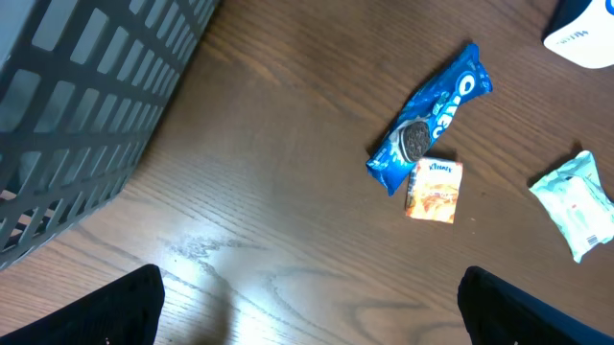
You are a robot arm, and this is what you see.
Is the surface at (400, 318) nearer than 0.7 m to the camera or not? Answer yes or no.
yes
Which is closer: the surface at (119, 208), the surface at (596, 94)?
the surface at (119, 208)
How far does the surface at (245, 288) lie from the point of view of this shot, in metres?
0.374 m
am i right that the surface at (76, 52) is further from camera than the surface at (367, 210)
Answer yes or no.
no
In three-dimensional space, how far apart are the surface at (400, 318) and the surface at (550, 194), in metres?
0.249 m
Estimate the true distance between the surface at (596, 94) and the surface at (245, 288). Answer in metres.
0.517 m
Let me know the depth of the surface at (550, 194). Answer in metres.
0.393 m
